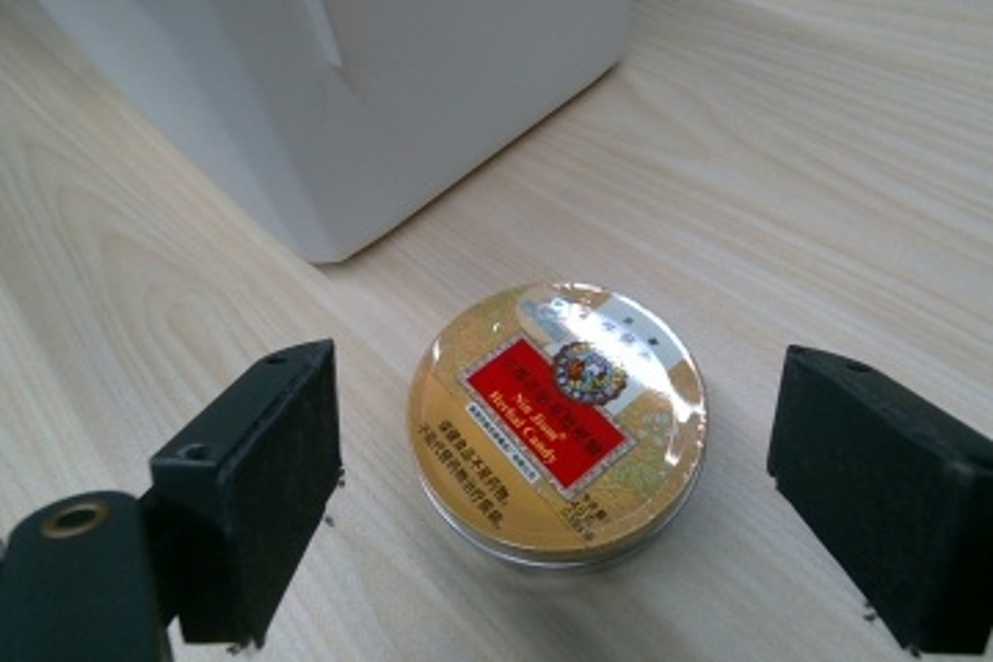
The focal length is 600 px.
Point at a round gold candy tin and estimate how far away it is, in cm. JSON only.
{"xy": [558, 406], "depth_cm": 14.1}
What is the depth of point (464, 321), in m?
0.157
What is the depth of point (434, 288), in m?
0.194
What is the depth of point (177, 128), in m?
0.206
